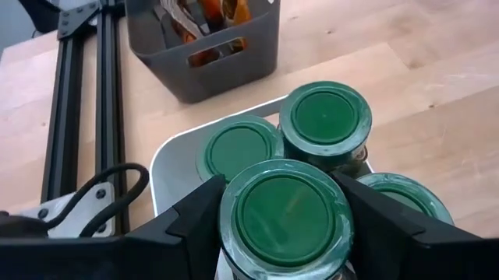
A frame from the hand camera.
Width-wise, the green lid at x=324, y=115 comes in at 1.6in.
Measured point to point, the dark bin at x=195, y=84 and the green lid at x=324, y=115 are 6.6in apart.
The range from the camera to the dark bin is 10.0in.
